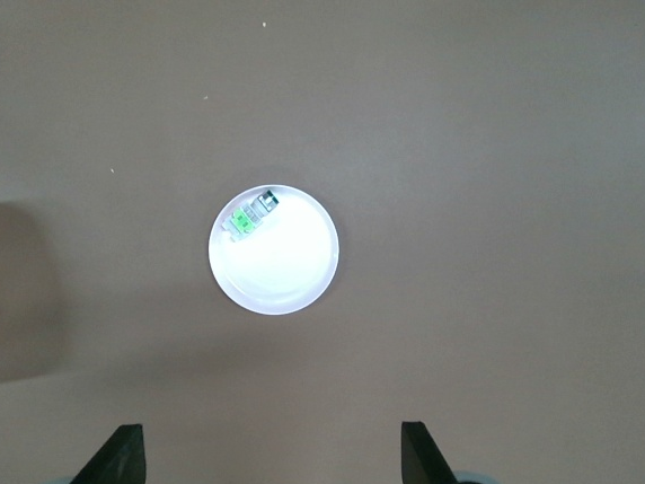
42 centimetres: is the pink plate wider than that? no
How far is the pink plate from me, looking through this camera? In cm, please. 63.8 centimetres
